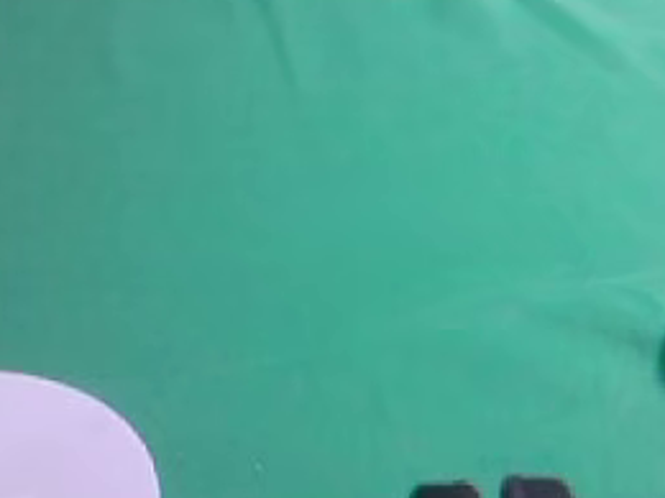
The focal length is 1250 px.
The picture puts the spot at column 213, row 83 at a depth of 22.5 inches.
Weighing the spot at column 630, row 182 against the spot at column 129, row 476 for camera distance, the nearer is the spot at column 129, row 476.
From the lens, the spot at column 535, row 292 is about 16.9 inches away.
Measured from the camera, the spot at column 448, row 177 is 19.4 inches away.
The segment joining the spot at column 405, row 111 and the spot at column 213, row 83 has a length of 3.6 inches.
From where the picture was taken, the spot at column 310, row 192 is about 19.4 inches away.
